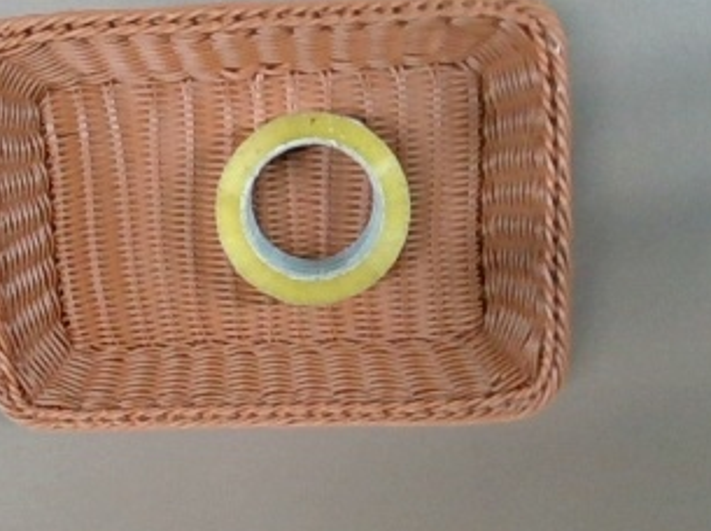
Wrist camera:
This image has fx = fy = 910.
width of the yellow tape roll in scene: 11 cm
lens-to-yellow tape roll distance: 54 cm
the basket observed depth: 57 cm
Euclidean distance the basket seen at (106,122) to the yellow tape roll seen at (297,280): 16 cm
